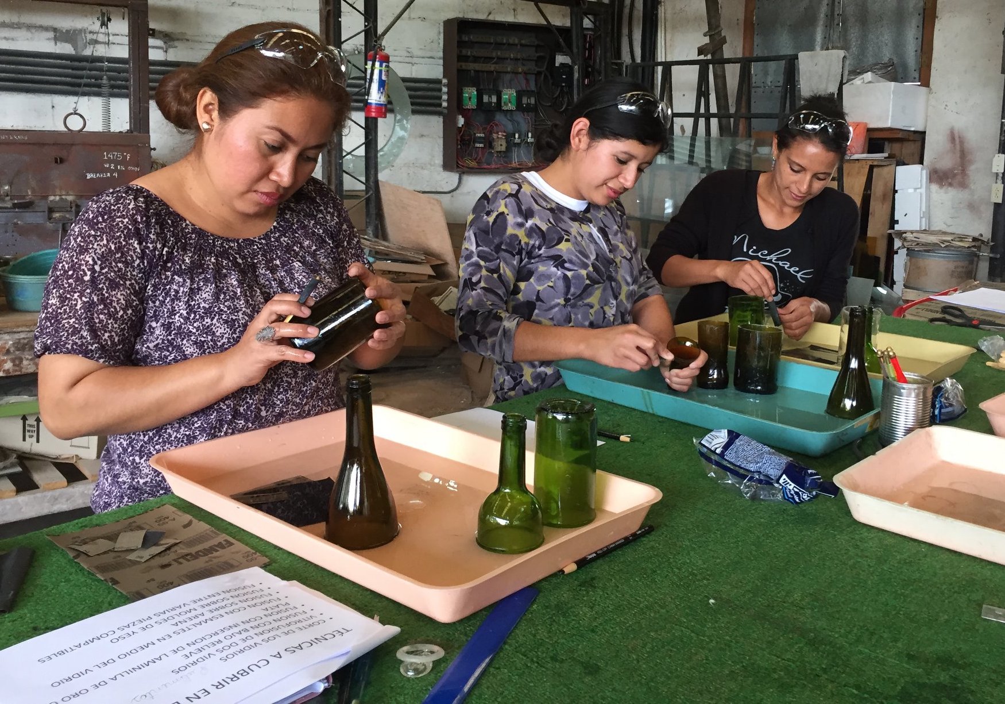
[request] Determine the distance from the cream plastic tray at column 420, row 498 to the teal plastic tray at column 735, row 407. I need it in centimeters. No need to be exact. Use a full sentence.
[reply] The estimated distance from the teal plastic tray at column 735, row 407 to the cream plastic tray at column 420, row 498 is 60 centimeters.
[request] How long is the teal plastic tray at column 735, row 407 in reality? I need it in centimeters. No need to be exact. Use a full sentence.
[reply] Measured end to end, the teal plastic tray at column 735, row 407 is approximately 47 centimeters.
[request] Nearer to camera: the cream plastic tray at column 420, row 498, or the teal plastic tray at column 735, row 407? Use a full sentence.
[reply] In the comparison between the cream plastic tray at column 420, row 498 and the teal plastic tray at column 735, row 407, the closer to the camera is the cream plastic tray.
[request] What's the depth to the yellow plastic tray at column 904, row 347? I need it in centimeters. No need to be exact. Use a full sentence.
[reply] The yellow plastic tray at column 904, row 347 has a depth from the camera of 239 centimeters.
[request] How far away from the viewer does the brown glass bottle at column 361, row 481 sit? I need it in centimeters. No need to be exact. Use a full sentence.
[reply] From where the picture was taken, the brown glass bottle at column 361, row 481 is about 144 centimeters away.
